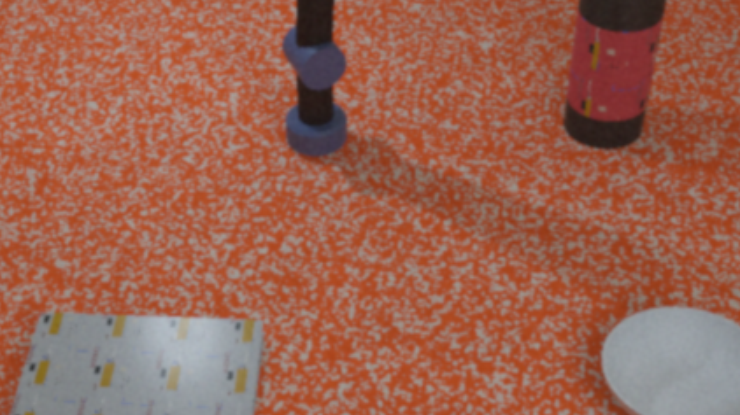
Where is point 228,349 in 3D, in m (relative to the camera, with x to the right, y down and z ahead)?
(-0.135, 0.136, 1.242)

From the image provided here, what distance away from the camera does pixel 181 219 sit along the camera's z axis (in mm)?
1409

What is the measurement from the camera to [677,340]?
49.57 inches

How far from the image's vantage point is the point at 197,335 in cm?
125.6

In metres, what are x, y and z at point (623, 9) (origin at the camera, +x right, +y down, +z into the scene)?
(0.256, -0.201, 1.377)

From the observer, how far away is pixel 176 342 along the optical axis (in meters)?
1.248

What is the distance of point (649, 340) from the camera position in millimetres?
1257

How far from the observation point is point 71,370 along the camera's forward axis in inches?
48.03

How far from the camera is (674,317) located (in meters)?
1.257

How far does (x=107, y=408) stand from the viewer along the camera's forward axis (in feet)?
3.888

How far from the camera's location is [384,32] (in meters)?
1.675
